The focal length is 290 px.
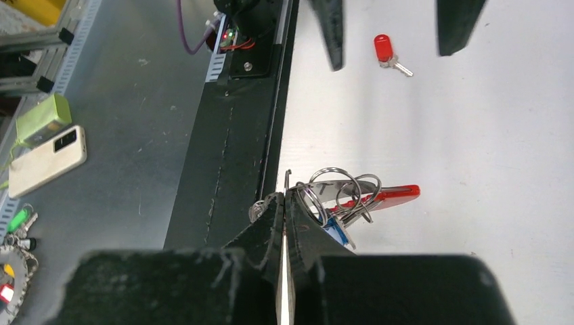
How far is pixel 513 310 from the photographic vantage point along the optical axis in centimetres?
28.9

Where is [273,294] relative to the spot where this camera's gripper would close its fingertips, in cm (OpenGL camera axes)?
(-0.1, -0.4, 9.9)

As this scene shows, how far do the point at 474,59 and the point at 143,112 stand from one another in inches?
20.62

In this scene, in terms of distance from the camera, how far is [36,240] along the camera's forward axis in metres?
0.492

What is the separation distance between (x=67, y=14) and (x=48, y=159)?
1.289 ft

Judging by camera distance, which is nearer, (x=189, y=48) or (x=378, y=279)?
(x=378, y=279)

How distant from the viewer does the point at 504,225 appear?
0.313m

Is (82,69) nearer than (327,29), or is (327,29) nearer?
(327,29)

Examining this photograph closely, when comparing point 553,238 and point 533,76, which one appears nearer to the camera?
point 553,238

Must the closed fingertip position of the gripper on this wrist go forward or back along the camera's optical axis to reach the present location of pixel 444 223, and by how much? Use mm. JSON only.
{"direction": "forward", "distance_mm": 180}

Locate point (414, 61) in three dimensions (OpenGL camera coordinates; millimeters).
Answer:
(177, 144, -405)

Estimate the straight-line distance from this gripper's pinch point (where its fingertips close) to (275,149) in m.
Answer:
0.275

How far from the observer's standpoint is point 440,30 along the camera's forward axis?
14.0 cm

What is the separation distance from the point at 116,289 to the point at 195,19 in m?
0.627

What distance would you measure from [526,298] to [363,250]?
0.162 meters

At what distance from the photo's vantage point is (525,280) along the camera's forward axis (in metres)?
0.294

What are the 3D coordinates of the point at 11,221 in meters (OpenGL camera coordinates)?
(-0.495, -0.100, -0.520)

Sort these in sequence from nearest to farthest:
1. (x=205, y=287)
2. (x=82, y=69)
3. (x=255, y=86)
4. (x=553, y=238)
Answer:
1. (x=205, y=287)
2. (x=553, y=238)
3. (x=255, y=86)
4. (x=82, y=69)

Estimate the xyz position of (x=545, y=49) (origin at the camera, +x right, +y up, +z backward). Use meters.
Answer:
(0.322, 0.145, -0.362)

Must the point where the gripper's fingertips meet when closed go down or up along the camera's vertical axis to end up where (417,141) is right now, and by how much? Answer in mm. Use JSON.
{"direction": "up", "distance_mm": 48}

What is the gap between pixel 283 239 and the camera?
0.305 ft

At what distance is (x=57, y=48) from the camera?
65.7 centimetres

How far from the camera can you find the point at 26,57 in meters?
0.686

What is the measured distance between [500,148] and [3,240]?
2.572 ft

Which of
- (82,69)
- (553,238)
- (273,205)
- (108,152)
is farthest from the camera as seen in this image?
(82,69)

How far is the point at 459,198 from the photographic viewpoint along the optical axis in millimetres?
333

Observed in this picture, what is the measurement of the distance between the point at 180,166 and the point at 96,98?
26.8 centimetres
